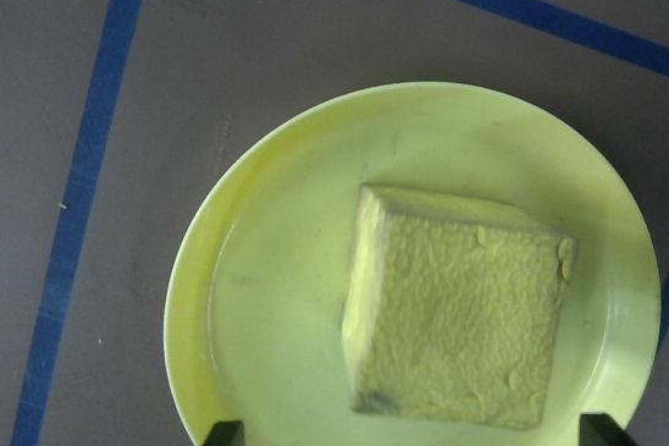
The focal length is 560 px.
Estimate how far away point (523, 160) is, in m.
0.21
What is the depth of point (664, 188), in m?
0.23
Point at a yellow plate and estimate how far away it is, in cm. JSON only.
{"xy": [260, 273], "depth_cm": 21.3}
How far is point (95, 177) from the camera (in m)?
0.20
